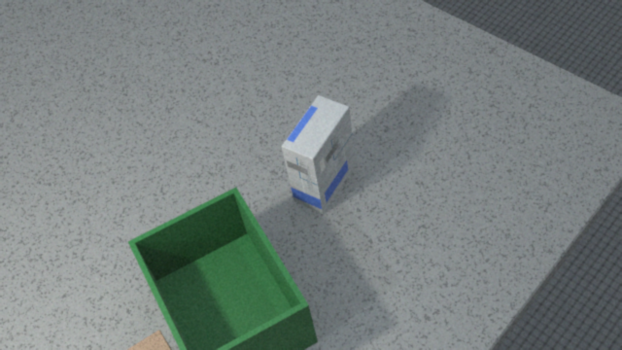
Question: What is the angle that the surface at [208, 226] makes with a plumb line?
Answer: Roughly 0 deg.

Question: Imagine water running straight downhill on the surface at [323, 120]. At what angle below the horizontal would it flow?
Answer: Roughly 0 deg.

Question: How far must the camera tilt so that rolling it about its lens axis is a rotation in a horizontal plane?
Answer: Roughly 36 deg.

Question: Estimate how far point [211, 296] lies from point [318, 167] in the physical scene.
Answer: Roughly 7 inches.

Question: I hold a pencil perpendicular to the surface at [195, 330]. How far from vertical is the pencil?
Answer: Roughly 0 deg.

